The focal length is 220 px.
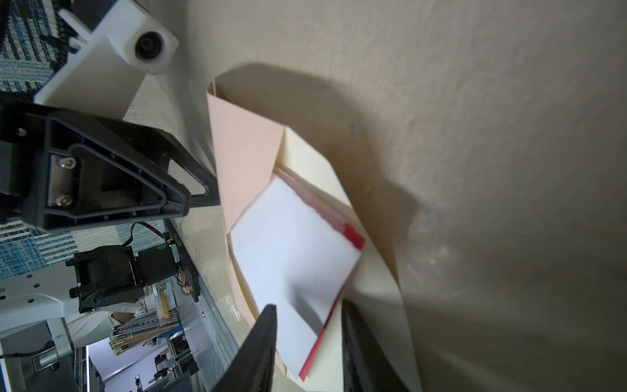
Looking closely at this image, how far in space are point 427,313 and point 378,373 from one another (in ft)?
0.076

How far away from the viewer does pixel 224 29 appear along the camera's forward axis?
0.380 ft

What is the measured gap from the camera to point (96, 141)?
0.404 ft

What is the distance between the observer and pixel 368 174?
0.237 ft

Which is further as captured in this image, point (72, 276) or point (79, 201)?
point (72, 276)

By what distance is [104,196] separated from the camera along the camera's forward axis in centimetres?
14.4

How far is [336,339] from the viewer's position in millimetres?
99

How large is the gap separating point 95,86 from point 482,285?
22.6 centimetres

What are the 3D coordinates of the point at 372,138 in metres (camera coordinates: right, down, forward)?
(0.019, -0.016, 0.067)

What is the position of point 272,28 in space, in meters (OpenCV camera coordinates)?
(-0.014, -0.060, 0.086)

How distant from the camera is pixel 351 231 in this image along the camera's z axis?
0.078 meters

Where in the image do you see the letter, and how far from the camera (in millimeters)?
(295, 244), 97 millimeters

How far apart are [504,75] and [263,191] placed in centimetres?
8.9

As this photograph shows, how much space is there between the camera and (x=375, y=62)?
0.060 m

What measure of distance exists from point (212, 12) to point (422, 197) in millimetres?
144

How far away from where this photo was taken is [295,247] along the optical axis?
0.320 ft

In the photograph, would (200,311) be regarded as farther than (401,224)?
Yes

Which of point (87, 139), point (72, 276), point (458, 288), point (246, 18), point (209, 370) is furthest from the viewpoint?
point (209, 370)
